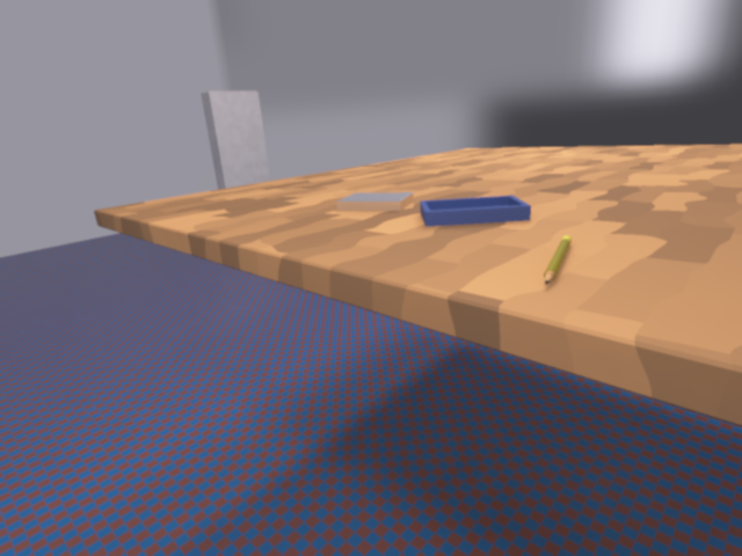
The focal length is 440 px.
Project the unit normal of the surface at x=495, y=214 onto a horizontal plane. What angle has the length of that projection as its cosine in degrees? 1 deg
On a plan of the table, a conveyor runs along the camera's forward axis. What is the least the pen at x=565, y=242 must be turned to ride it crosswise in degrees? 61 deg
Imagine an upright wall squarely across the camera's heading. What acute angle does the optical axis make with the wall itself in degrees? 71 deg
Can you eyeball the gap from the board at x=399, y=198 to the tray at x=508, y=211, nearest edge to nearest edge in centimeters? 4 cm
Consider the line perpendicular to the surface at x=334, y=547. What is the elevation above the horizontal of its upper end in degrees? 90 deg
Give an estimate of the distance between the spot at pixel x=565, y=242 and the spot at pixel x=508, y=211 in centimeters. 12 cm
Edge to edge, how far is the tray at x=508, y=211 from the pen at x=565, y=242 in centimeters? 10 cm
